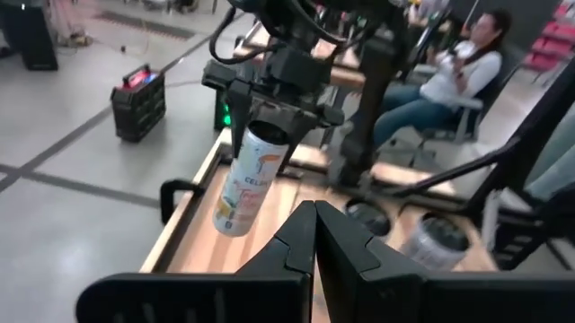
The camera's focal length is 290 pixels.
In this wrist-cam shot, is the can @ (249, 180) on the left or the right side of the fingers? left
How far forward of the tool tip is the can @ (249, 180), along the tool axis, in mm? 228
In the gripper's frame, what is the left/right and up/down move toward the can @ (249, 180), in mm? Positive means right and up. [-59, -84]
